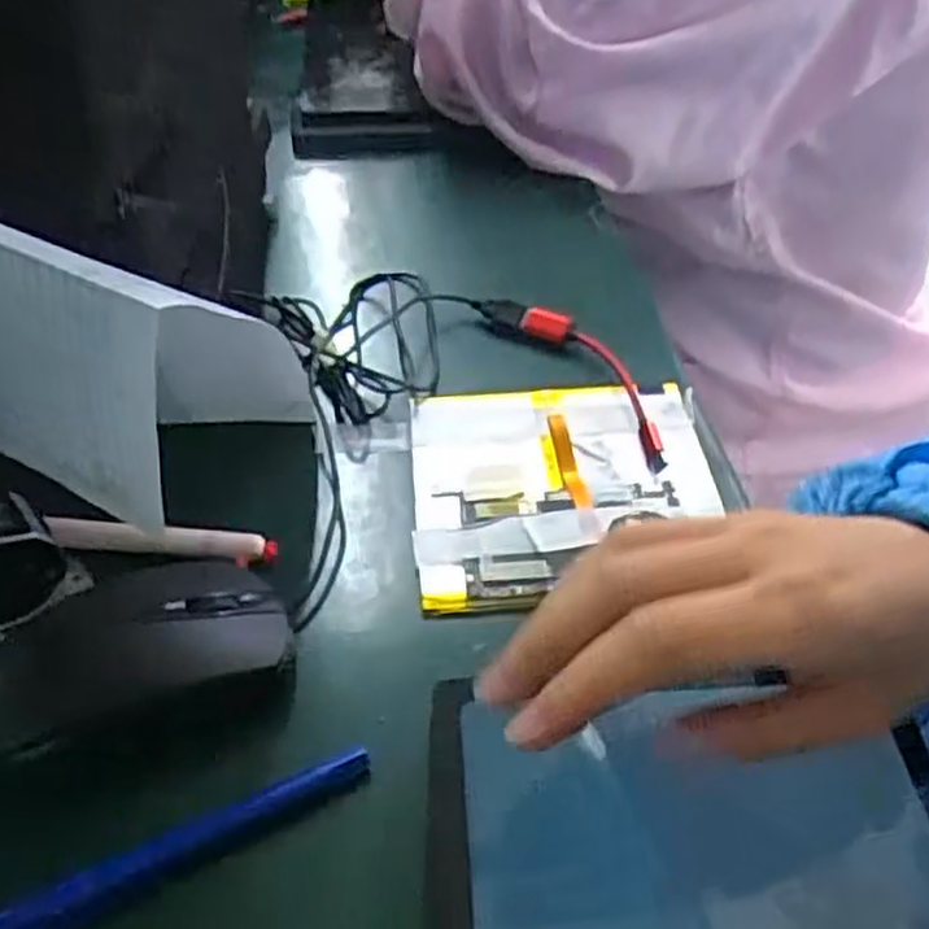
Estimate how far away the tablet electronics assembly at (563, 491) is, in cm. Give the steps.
Edges: (414, 503), (725, 503)
Physical size ≈ 13.4 cm
Apparent size = 725 - 414 = 311 px
Focal length ≈ 940 px
Depth = focal length × physical size / apparent size = 940 × 13.4 / 311 = 40.5 cm
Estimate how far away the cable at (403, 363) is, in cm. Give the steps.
Edges: (242, 299), (622, 360)
Physical size ≈ 19.1 cm
Apparent size = √((622 - 242)² + (360 - 299)²) = 385 px
Depth = focal length × physical size / apparent size = 940 × 19.1 / 385 = 46.6 cm
